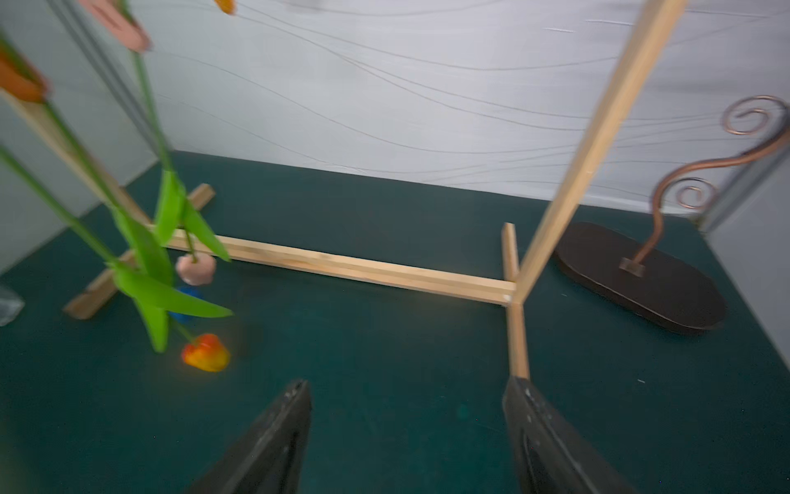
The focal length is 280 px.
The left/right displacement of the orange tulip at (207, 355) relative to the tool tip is 23.7 cm left.
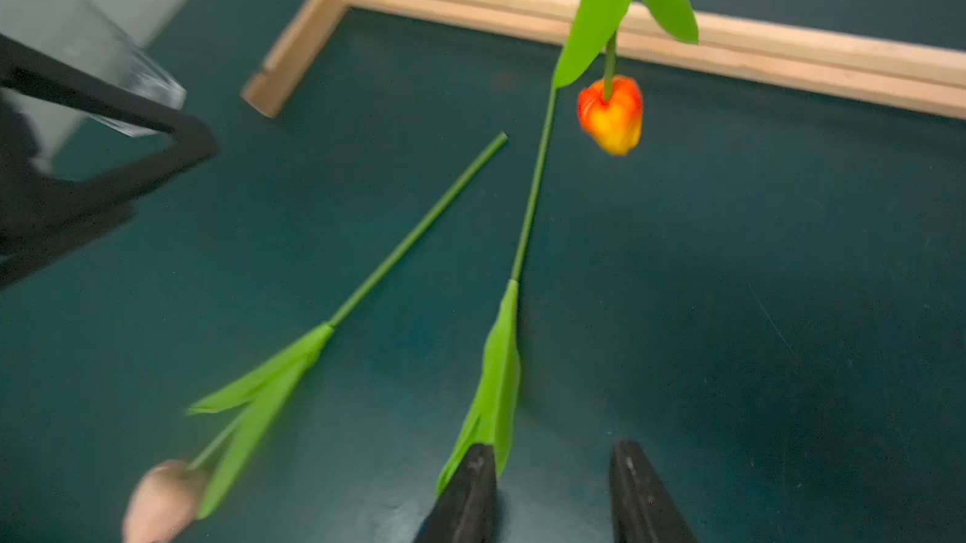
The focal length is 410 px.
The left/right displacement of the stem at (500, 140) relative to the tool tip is 3.6 cm left.
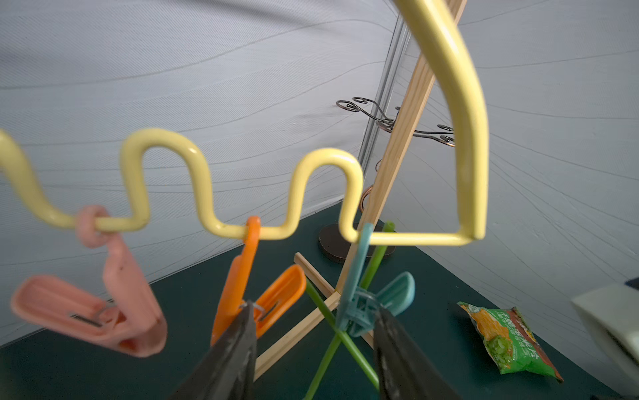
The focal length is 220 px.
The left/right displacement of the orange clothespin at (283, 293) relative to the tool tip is 1.4 cm left.
